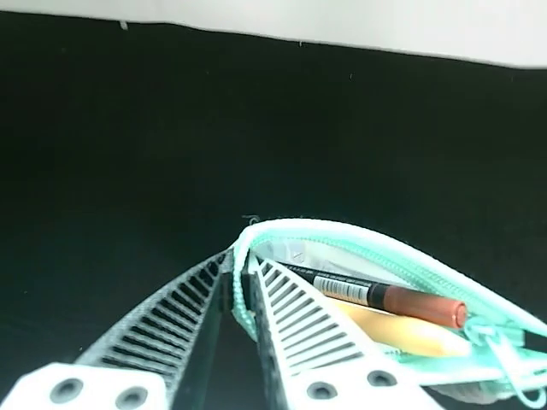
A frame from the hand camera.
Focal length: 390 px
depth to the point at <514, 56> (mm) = 413
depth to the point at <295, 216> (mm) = 360
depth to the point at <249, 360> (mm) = 318
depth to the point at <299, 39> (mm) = 402
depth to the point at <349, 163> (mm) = 382
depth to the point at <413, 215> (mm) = 370
